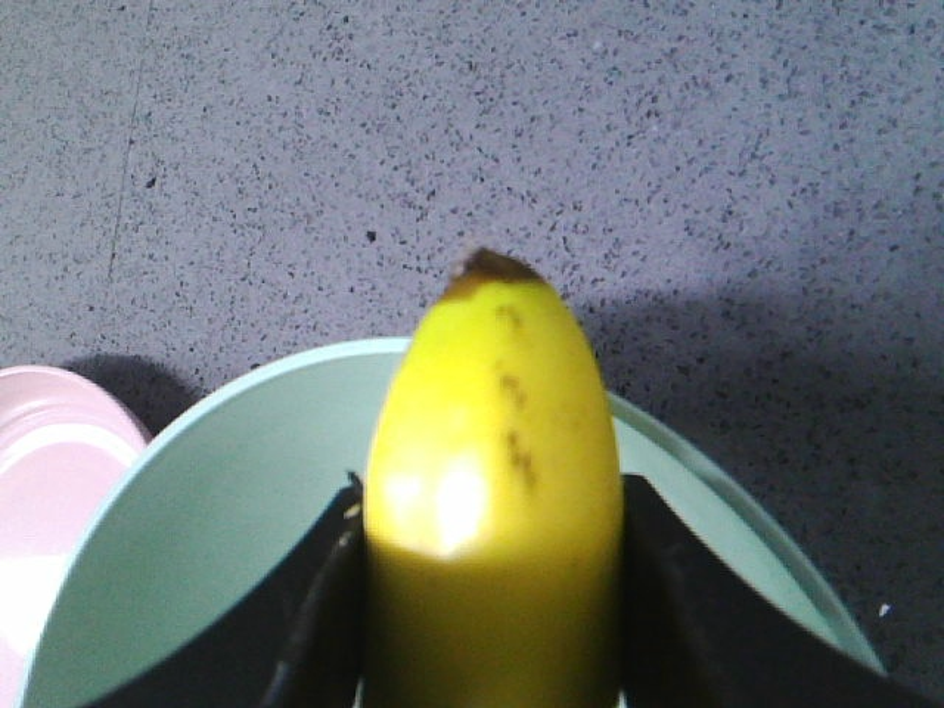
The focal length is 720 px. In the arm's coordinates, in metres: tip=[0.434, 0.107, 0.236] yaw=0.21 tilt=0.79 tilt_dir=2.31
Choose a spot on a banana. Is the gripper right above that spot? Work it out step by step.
Banana: at (493, 487)
Spot straight below the gripper: (482, 534)
Offset right in the picture ≈ 0.015 m
Offset up in the picture ≈ 0.004 m
Picture right, in the arm's axes = (cos(yaw), sin(yaw)) = (cos(0.21), sin(0.21)) = (0.978, 0.208)
Picture up, in the arm's axes = (-sin(yaw), cos(yaw)) = (-0.208, 0.978)
Move = offset right × picture right + offset up × picture up = 0.015 × (0.978, 0.208) + 0.004 × (-0.208, 0.978) = (0.014, 0.007) m
New position = tip + move = (0.434, 0.107) + (0.014, 0.007) = (0.448, 0.114) m
Distance to move = √(0.014² + 0.007²) = 0.016 m
Lined up (within 0.02 m)? 0.016 < 0.02, so yes
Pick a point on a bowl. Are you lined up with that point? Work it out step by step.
Bowl: at (227, 487)
Spot straight below the gripper: (482, 534)
Offset right in the picture ≈ -0.097 m
Offset up in the picture ≈ 0.017 m
Picture right, in the arm's axes = (cos(yaw), sin(yaw)) = (cos(0.21), sin(0.21)) = (0.978, 0.208)
Picture up, in the arm's axes = (-sin(yaw), cos(yaw)) = (-0.208, 0.978)
Move = offset right × picture right + offset up × picture up = -0.097 × (0.978, 0.208) + 0.017 × (-0.208, 0.978) = (-0.098, -0.004) m
New position = tip + move = (0.434, 0.107) + (-0.098, -0.004) = (0.336, 0.103) m
Distance to move = √((-0.098)² + (-0.004)²) = 0.098 m
Lined up (within 0.02 m)? 0.098 ≥ 0.02, so no
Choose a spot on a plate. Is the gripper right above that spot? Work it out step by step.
Plate: at (70, 441)
Spot straight below the gripper: (482, 534)
Offset right in the picture ≈ -0.248 m
Offset up in the picture ≈ 0.051 m
Picture right, in the arm's axes = (cos(yaw), sin(yaw)) = (cos(0.21), sin(0.21)) = (0.978, 0.208)
Picture up, in the arm's axes = (-sin(yaw), cos(yaw)) = (-0.208, 0.978)
Move = offset right × picture right + offset up × picture up = -0.248 × (0.978, 0.208) + 0.051 × (-0.208, 0.978) = (-0.253, -0.002) m
New position = tip + move = (0.434, 0.107) + (-0.253, -0.002) = (0.181, 0.105) m
Distance to move = √((-0.253)² + (-0.002)²) = 0.253 m
Lined up (within 0.02 m)? 0.253 ≥ 0.02, so no
